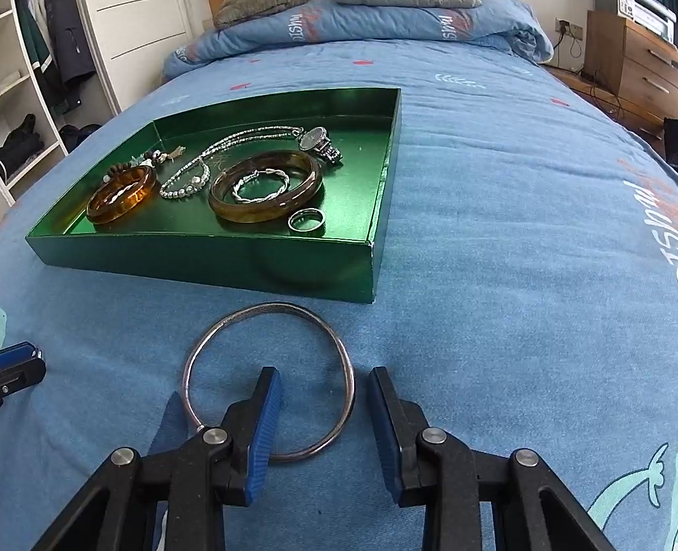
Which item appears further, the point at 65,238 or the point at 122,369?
the point at 65,238

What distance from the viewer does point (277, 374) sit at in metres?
0.108

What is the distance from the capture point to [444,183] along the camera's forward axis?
0.637 feet

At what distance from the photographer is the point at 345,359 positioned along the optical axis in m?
0.116

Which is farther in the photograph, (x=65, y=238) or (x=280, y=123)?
(x=280, y=123)

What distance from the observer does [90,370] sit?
0.401ft

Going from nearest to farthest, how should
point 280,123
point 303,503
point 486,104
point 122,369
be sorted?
point 303,503, point 122,369, point 280,123, point 486,104

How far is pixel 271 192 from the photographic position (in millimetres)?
196

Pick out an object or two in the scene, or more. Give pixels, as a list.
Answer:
- plain silver band ring (307,219)
- large thin silver hoop bangle (347,370)

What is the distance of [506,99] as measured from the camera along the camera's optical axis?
0.351 metres

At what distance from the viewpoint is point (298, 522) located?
0.260ft

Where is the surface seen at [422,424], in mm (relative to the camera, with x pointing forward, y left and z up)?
(78, -24, -41)

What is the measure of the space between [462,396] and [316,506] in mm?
65

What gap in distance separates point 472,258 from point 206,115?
313 mm

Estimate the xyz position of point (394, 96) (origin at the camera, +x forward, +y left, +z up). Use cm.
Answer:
(25.4, -5.2, 16.5)

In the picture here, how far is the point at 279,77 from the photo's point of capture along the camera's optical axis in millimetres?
494

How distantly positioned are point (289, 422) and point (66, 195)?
301 mm

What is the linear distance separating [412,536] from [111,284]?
20.7 centimetres
